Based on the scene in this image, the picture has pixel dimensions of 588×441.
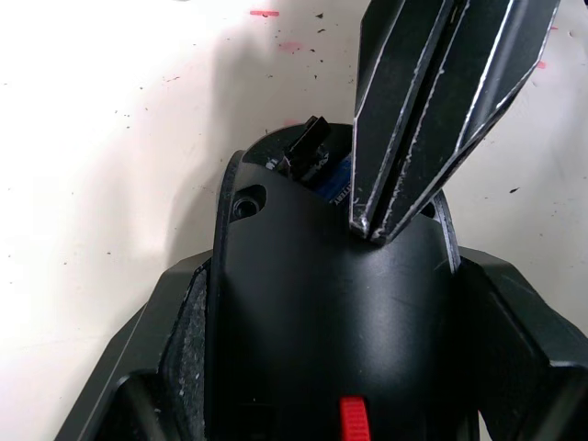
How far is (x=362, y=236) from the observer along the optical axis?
0.255ft

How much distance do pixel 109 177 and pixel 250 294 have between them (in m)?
0.07

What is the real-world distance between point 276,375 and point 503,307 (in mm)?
45

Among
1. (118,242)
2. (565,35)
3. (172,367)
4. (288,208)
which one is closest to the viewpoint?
(172,367)

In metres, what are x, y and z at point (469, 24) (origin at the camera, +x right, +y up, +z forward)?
(0.032, 0.036, 0.065)

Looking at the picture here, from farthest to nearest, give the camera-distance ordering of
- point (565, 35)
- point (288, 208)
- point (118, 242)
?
point (565, 35) > point (118, 242) > point (288, 208)

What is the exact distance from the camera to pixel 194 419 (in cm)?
6.6

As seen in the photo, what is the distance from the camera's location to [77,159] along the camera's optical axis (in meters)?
0.12

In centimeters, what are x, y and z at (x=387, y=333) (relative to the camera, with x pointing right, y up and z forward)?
(1.9, -2.3, 7.3)

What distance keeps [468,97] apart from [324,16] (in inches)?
4.16

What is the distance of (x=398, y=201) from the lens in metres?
0.07

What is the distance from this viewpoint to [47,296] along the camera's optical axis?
0.10 metres

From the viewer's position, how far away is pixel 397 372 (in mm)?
71

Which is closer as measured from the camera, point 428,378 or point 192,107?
point 428,378

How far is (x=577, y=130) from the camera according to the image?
136 millimetres

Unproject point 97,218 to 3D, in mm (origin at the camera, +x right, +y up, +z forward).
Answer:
(-59, 1, 108)

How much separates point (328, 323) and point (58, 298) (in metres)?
0.08

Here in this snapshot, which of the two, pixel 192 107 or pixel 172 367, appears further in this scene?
pixel 192 107

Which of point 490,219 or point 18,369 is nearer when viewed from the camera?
point 18,369

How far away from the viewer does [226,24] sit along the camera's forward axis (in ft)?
0.46

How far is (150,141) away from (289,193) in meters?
0.06

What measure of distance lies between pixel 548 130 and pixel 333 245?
114 millimetres

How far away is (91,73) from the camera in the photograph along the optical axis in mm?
128
